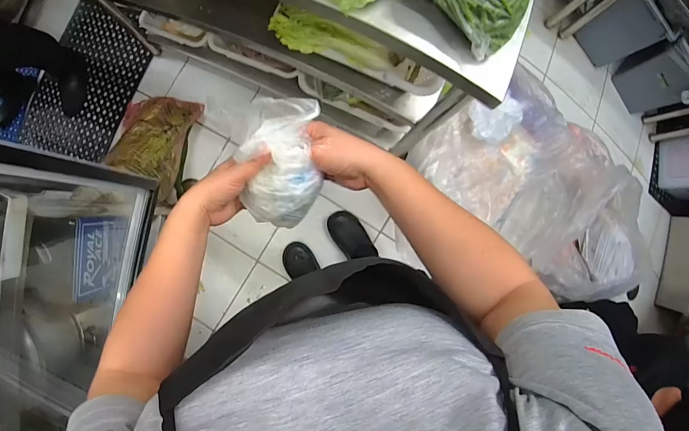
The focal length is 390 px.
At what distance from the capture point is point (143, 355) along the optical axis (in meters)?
0.297

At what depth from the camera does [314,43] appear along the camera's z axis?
0.644 m

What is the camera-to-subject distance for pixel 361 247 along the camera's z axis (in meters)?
1.256

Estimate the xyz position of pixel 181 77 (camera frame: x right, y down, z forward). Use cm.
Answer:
(-57.7, -52.3, 127.0)

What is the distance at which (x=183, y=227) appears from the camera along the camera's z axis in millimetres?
370

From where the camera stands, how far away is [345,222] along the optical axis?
126.5cm

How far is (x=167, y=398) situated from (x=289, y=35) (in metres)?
0.626

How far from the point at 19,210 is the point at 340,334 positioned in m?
0.512

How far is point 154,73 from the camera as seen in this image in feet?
4.102

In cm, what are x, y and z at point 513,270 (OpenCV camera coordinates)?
(15.3, 4.5, 31.8)

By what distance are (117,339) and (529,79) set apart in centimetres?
118.1

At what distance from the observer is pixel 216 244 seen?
1.271 m

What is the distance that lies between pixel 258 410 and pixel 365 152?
26.4 centimetres

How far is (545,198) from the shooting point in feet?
3.838

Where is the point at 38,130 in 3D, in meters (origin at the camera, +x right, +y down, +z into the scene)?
(-1.238, -0.387, 1.198)

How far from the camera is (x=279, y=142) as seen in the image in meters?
0.381
